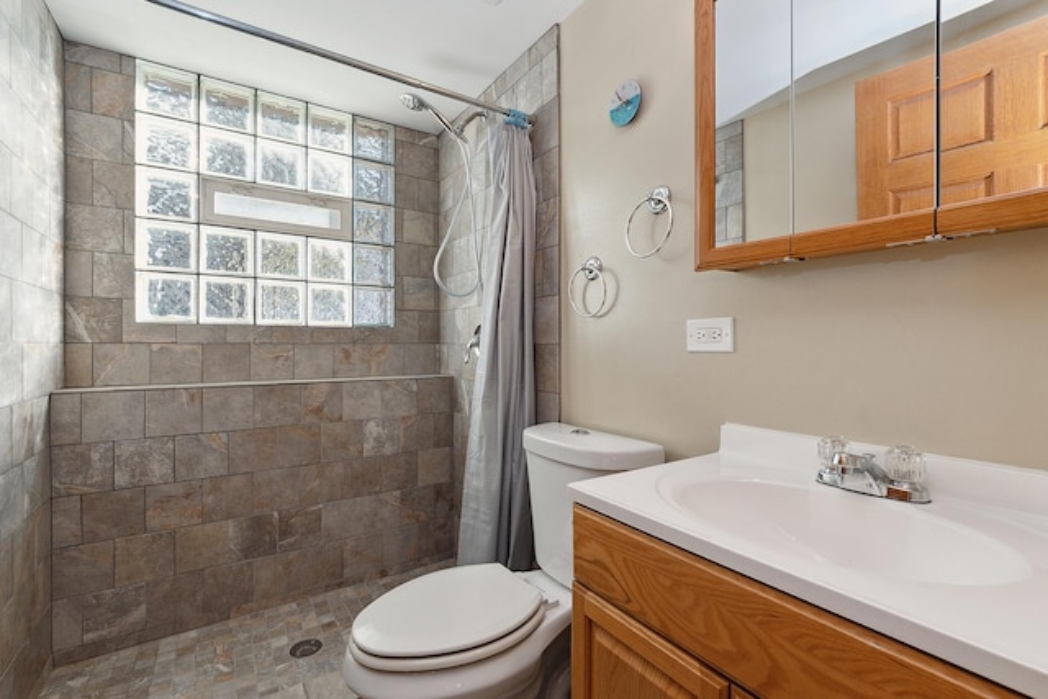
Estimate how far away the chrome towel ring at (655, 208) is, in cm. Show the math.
Endpoints: (663, 186), (638, 258)
True size ≈ 22.5 cm
Size in pixels = sqrt((663 - 638)^2 + (258 - 186)^2) = 76 px
Focal length ≈ 490 px
Distance = focal length * true size / size in pixels = 490 * 22.5 / 76 = 145.1 cm
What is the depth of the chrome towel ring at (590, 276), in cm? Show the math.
Endpoints: (591, 256), (591, 318)
True size ≈ 21.6 cm
Size in pixels = 318 - 256 = 62 px
Distance = focal length * true size / size in pixels = 490 * 21.6 / 62 = 170.7 cm
